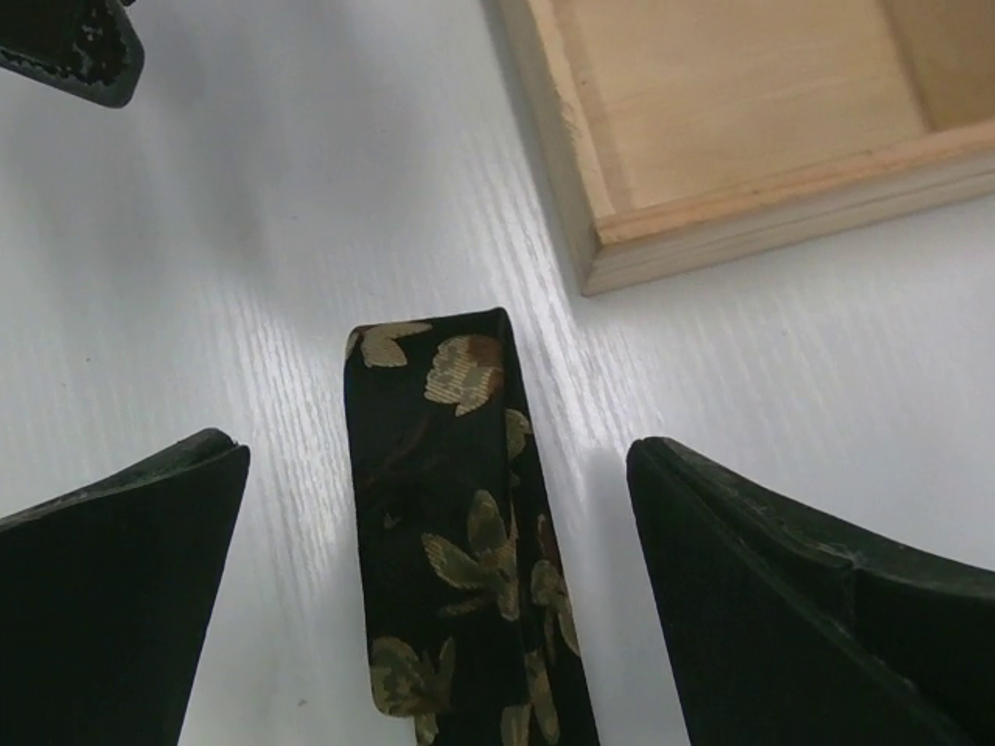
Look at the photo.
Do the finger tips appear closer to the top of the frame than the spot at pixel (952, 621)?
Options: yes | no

yes

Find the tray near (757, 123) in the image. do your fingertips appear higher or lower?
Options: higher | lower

lower

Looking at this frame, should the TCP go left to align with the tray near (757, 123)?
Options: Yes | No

No

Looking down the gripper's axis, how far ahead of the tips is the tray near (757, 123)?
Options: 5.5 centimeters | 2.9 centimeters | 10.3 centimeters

10.3 centimeters

